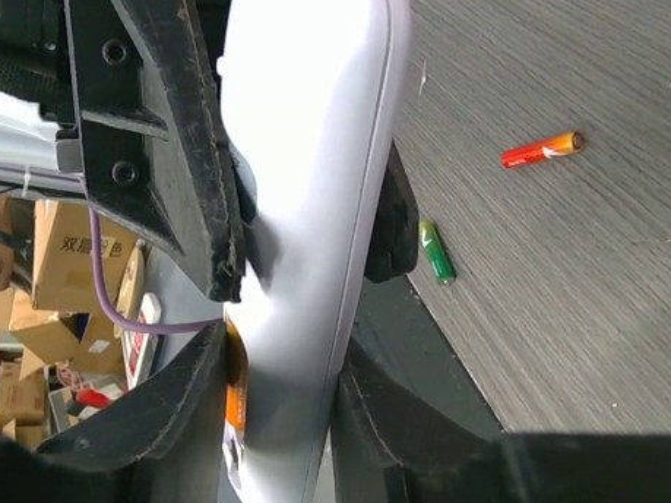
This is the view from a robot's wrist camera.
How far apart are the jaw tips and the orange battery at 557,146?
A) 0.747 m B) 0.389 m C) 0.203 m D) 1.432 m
C) 0.203 m
